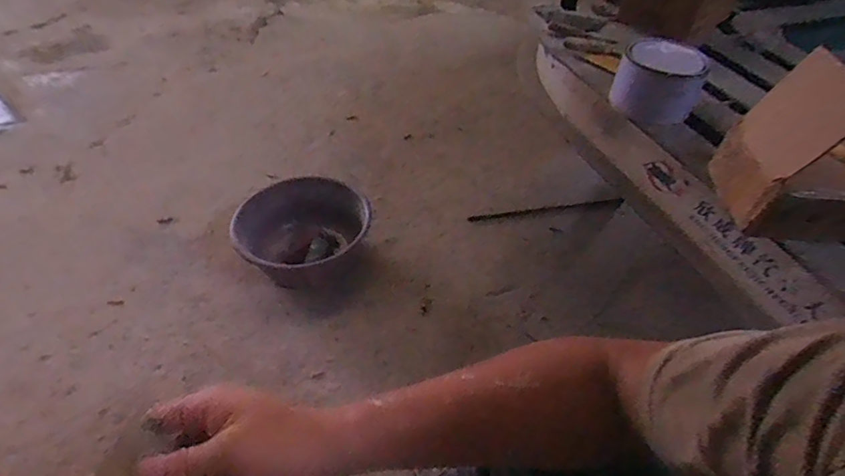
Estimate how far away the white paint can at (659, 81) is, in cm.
86.5
